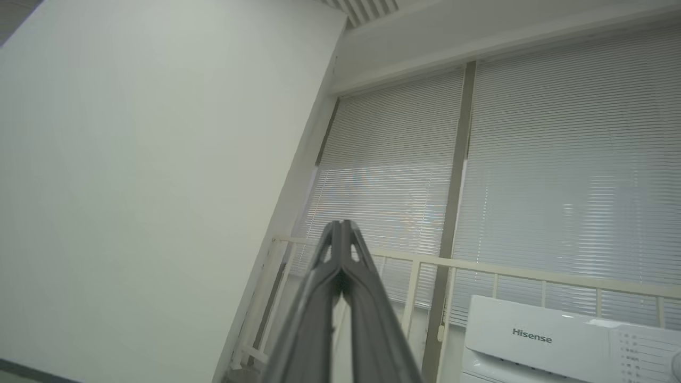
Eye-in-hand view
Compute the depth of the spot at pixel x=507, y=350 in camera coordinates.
approx. 38.8 cm
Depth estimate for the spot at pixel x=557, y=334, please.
approx. 36.9 cm
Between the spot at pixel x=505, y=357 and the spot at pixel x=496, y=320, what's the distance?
approx. 5.4 cm
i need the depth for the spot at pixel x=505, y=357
approx. 38.5 cm
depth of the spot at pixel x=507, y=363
approx. 38.9 cm
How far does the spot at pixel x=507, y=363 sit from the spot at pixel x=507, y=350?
approx. 2.0 cm
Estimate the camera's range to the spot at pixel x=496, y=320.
approx. 42.2 cm
